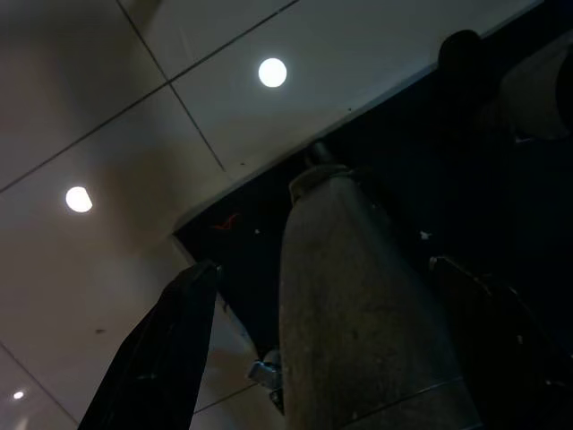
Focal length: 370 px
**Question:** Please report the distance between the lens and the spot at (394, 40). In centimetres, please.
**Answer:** Somewhere near 57.9 centimetres.

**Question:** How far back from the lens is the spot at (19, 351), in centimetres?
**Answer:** I'd estimate 74.2 centimetres.

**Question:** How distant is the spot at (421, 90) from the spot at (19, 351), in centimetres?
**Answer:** Estimated: 92.2 centimetres.

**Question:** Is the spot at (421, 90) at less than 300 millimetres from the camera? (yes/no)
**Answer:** No.

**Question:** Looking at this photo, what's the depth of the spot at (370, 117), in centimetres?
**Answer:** Maybe 59.8 centimetres.

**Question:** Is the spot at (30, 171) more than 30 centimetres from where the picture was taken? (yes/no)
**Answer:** Yes.

